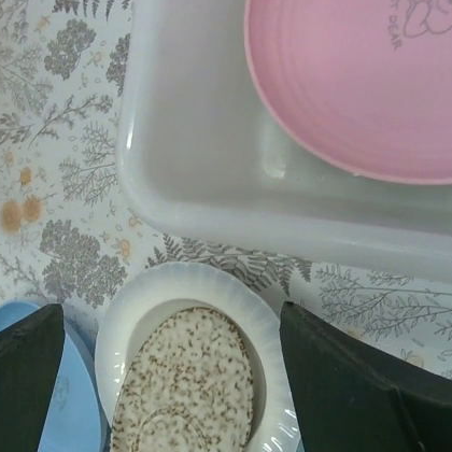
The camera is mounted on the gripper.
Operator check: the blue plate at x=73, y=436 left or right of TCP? Left.
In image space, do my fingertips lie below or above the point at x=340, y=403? In the picture, the fingertips are above the point at x=340, y=403.
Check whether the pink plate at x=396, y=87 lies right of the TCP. Yep
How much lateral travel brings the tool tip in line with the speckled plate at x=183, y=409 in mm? Probably 7 millimeters to the right.
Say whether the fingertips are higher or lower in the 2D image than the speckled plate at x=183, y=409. In the 2D image, the fingertips appear higher than the speckled plate at x=183, y=409.
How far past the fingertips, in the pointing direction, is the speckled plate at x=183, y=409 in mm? 40 millimeters forward.
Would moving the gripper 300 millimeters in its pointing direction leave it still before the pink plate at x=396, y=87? Nope
